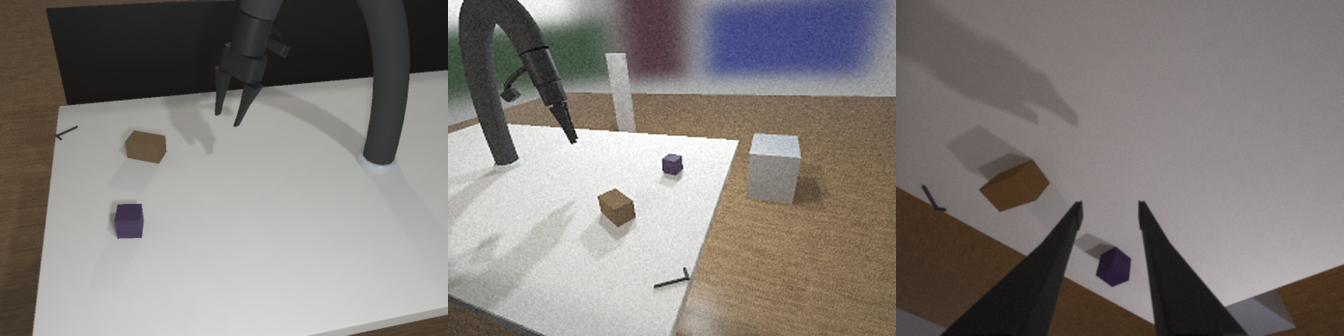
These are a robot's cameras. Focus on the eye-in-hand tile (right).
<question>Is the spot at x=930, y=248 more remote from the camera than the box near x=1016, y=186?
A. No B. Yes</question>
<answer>B</answer>
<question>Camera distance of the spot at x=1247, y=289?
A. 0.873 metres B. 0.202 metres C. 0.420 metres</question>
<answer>C</answer>
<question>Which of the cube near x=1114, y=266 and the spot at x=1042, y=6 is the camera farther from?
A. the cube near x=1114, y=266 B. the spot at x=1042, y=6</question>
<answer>A</answer>
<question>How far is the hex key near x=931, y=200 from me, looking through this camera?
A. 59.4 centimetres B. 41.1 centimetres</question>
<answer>B</answer>
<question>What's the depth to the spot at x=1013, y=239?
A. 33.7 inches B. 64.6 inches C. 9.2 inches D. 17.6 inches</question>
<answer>D</answer>
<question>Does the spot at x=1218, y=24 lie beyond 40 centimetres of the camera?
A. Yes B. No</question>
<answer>B</answer>
